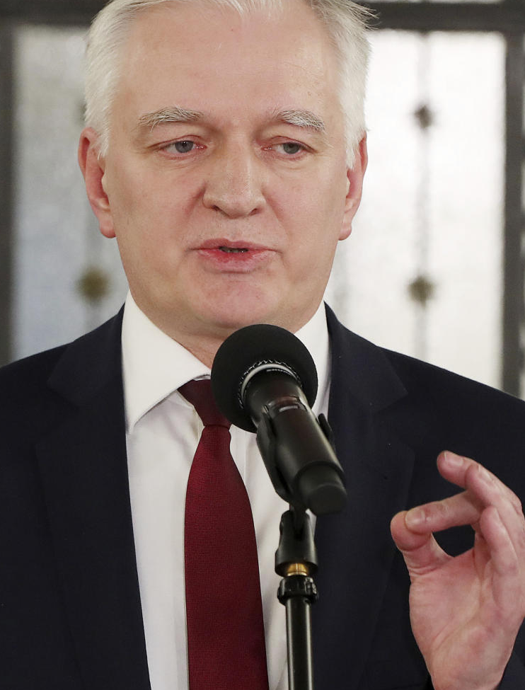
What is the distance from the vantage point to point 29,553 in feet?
9.53

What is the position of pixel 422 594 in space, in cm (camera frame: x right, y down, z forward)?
(17, 27, 241)

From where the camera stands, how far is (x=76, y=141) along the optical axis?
7477 mm

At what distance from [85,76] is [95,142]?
0.12 metres

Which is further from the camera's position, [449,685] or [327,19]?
[327,19]

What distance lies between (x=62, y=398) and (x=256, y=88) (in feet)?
1.77

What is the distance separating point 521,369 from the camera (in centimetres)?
738

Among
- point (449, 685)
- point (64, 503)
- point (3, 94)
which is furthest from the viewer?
point (3, 94)

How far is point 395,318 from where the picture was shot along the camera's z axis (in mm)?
7464

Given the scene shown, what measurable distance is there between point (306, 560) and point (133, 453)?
54.4 inches

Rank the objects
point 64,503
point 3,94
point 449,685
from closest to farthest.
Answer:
point 449,685
point 64,503
point 3,94

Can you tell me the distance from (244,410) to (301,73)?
4.09 ft

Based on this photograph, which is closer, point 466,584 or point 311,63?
point 466,584

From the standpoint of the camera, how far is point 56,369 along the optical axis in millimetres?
3344

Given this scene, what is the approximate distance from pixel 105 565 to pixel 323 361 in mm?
663

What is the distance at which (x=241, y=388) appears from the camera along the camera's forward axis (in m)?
2.01

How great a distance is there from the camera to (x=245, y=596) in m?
2.82

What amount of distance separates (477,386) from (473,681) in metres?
1.05

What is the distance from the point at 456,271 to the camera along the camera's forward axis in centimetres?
747

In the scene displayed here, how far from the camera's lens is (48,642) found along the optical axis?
2774 mm

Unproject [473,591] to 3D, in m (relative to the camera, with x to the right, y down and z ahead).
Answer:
(0.23, 0.26, 2.39)

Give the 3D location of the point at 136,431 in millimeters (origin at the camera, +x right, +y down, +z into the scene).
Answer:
(-177, 122, 3176)
